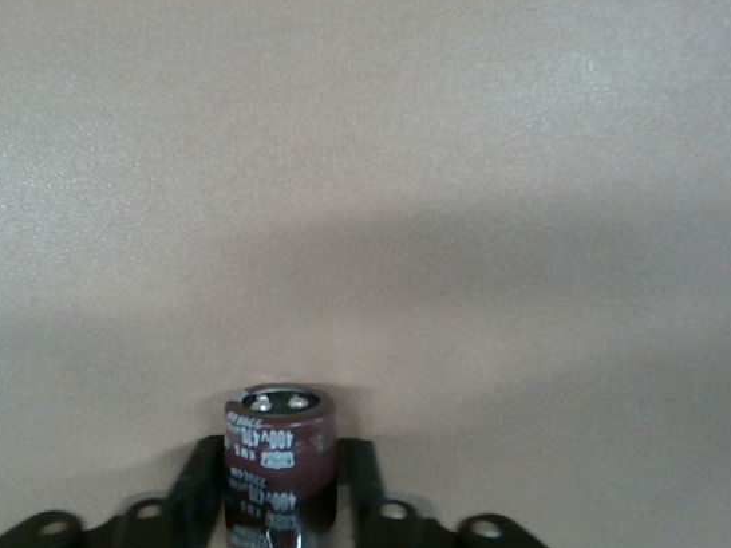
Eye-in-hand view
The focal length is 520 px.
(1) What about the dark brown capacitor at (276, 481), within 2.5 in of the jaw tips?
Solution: yes
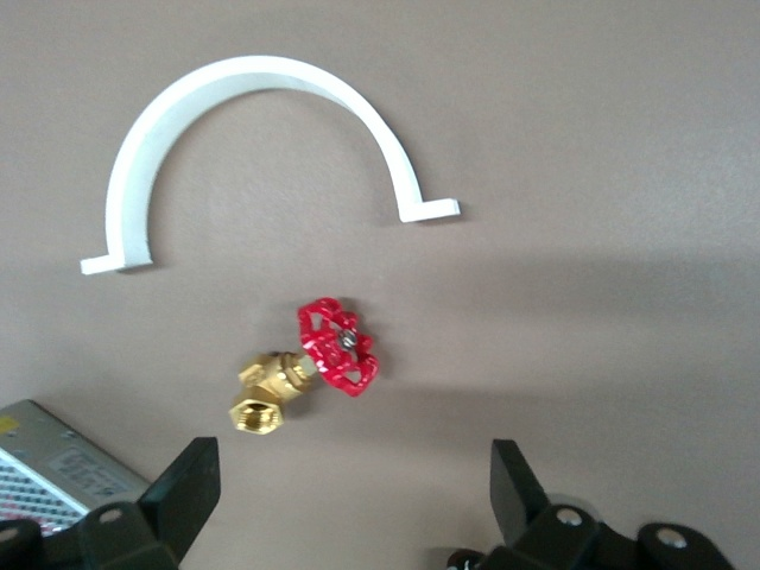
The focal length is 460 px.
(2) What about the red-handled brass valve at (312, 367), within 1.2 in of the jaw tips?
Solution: no
